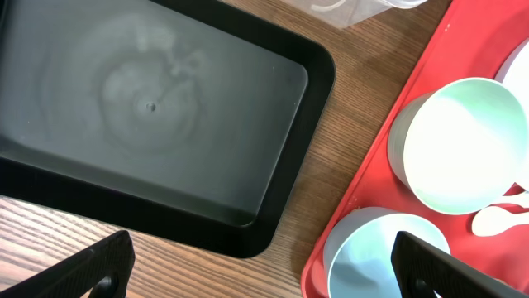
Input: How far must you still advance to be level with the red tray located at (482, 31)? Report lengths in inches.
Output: Around 8.5 inches to go.
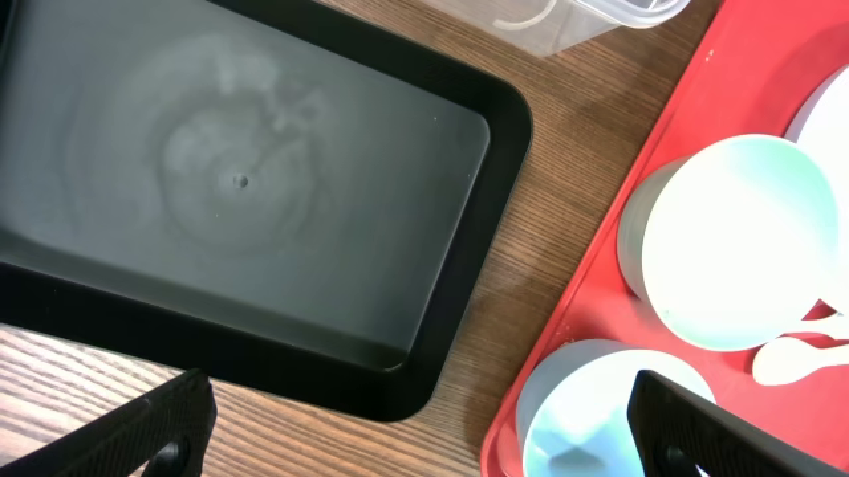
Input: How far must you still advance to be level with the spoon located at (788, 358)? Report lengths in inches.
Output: Around 6.2 inches to go.
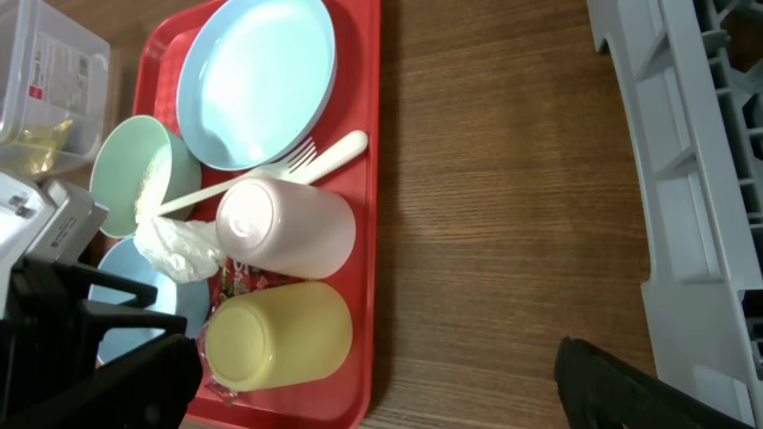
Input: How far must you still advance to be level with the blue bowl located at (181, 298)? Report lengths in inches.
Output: Around 7.3 inches to go.
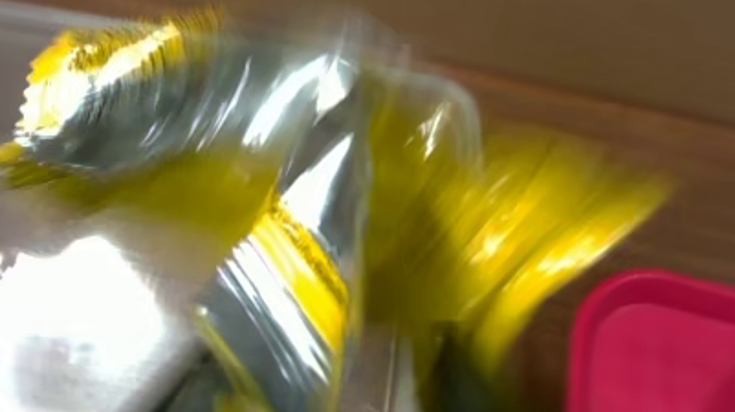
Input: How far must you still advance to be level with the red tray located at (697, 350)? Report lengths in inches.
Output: Around 5.8 inches to go.
